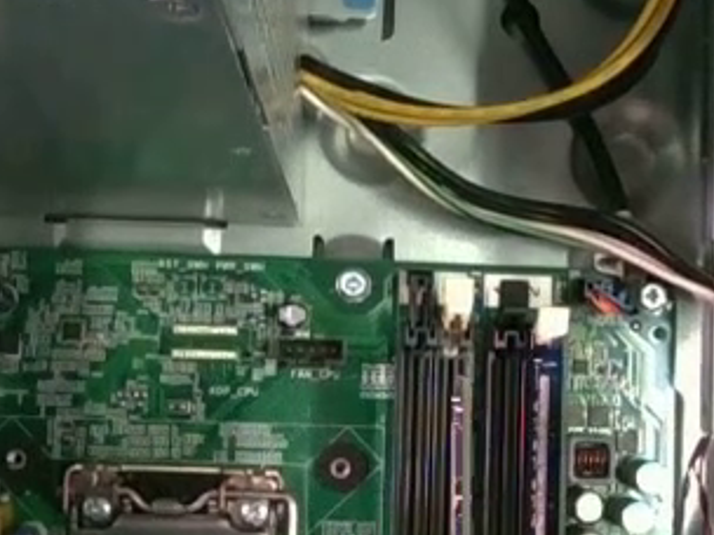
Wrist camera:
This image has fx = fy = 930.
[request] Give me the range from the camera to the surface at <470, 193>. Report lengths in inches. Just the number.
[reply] 8.7
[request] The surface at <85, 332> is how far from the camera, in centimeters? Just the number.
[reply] 22.2
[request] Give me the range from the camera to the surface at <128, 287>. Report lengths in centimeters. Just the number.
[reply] 22.3
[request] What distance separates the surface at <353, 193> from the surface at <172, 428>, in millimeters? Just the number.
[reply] 73
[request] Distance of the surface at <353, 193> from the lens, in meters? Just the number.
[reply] 0.236
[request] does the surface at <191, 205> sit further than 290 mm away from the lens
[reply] no
